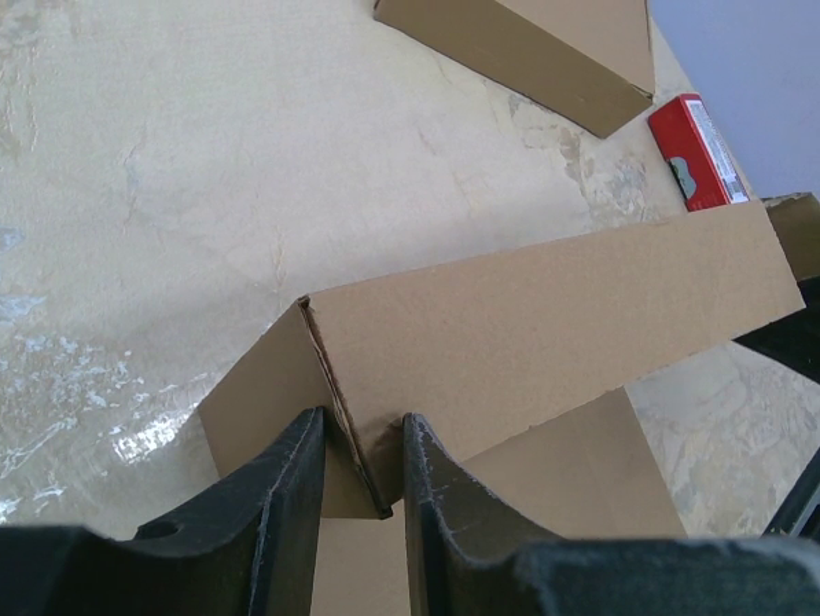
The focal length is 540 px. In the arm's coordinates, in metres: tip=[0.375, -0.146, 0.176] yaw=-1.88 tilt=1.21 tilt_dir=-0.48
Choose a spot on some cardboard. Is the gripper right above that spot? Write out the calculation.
Cardboard: pixel (491, 344)
Spot straight below the gripper: (362, 422)
Gap right in the picture ≈ 0.041 m
Gap up in the picture ≈ 0.027 m
Picture right, in the arm's axes = (cos(yaw), sin(yaw)) = (cos(-1.88), sin(-1.88)) = (-0.304, -0.953)
Picture up, in the arm's axes = (-sin(yaw), cos(yaw)) = (0.953, -0.304)
Move = gap right × picture right + gap up × picture up = 0.041 × (-0.304, -0.953) + 0.027 × (0.953, -0.304) = (0.013, -0.047) m
New position = tip + move = (0.375, -0.146) + (0.013, -0.047) = (0.388, -0.193) m
Length of the move = √(0.013² + (-0.047)²) = 0.049 m
Lined up (within 0.02 m)? 0.049 ≥ 0.02, so no
